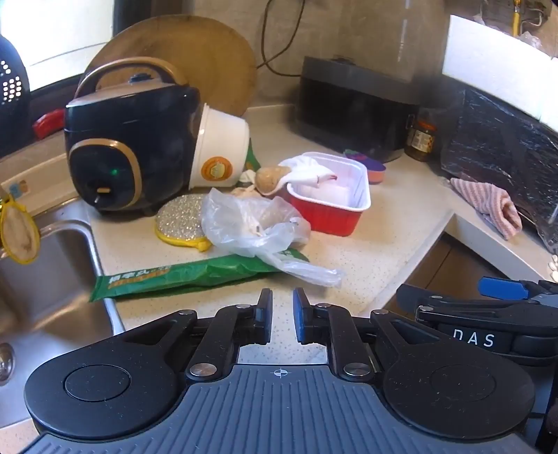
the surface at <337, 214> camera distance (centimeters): 34
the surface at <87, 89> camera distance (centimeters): 28
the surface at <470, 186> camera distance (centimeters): 50
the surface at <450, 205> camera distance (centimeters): 50
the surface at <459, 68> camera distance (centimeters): 41
